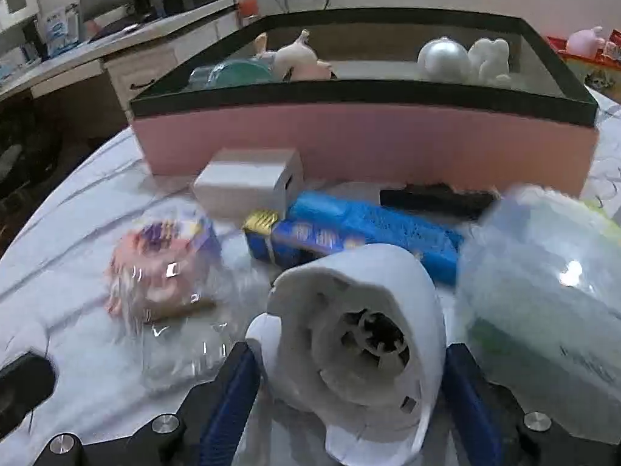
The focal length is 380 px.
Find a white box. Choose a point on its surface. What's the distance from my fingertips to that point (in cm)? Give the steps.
Where the fingertips would meet: at (350, 359), depth: about 12.9 cm
White box: at (239, 181), depth: about 17.9 cm
Ahead = object depth - fingertip depth = 17.9 - 12.9 = 5.0 cm
Right of the fingertips: about -5.5 cm
Down from the fingertips: about -7.4 cm
Distance = sqrt(ahead^2 + right^2 + down^2) = sqrt(5.0^2 + (-5.5)^2 + (-7.4)^2) = 10.5 cm
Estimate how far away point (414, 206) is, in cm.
17.2
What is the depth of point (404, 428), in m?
0.096
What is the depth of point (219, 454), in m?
0.074
